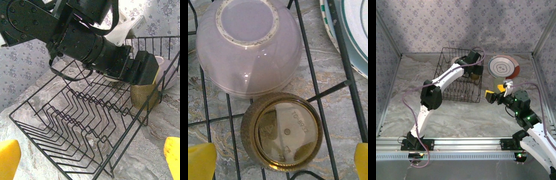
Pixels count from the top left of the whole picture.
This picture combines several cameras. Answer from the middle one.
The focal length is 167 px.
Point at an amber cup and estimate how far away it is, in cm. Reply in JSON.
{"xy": [281, 132], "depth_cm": 10.9}
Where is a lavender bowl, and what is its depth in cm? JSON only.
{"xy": [249, 40], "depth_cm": 13.3}
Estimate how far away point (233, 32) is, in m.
0.133
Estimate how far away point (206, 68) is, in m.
0.155
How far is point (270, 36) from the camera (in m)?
0.137
